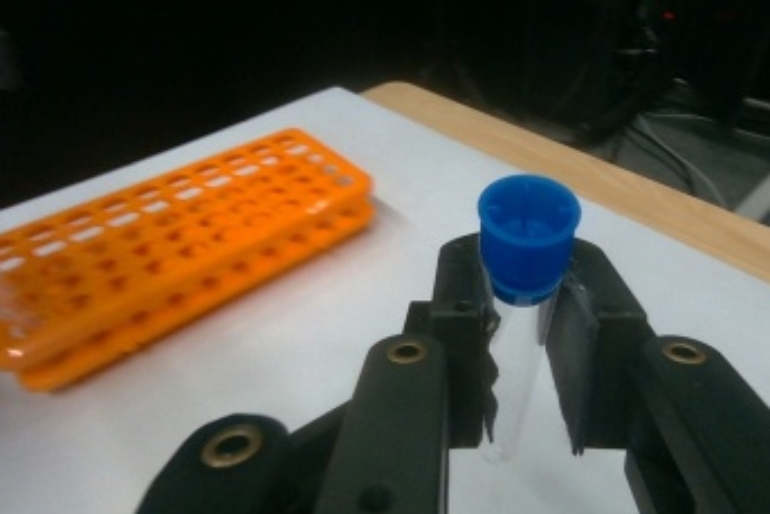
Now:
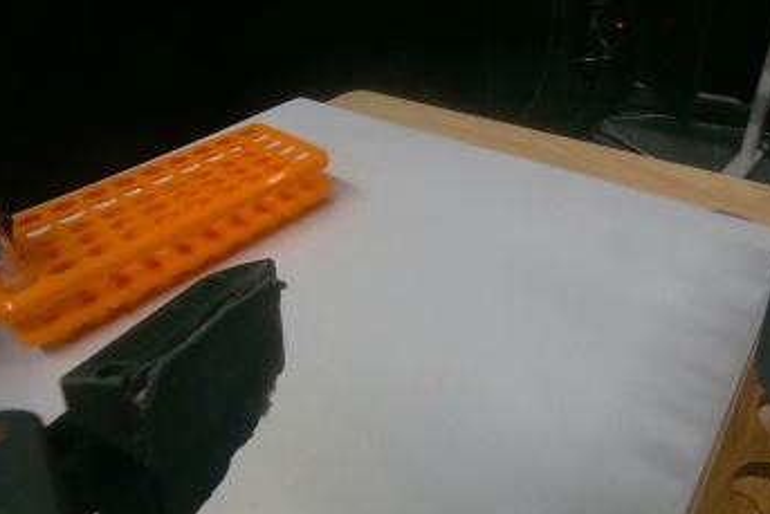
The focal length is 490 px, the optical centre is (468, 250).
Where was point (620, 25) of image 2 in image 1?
[669, 16]
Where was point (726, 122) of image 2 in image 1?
[767, 131]
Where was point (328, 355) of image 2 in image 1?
hidden
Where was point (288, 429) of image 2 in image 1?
out of view
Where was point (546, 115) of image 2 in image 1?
[582, 107]
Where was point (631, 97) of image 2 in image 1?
[671, 94]
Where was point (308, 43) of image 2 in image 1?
[344, 9]
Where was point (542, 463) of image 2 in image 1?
out of view
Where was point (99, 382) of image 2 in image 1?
on the gripper
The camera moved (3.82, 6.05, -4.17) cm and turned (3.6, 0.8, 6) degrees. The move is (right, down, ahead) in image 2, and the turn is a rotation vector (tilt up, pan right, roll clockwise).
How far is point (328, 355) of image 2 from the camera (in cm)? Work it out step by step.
In image 1: hidden, so can't triangulate
Depth by eye ≈ 29.7 cm
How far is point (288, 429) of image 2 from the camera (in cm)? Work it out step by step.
In image 1: out of view, so can't triangulate
Depth by eye ≈ 25.8 cm
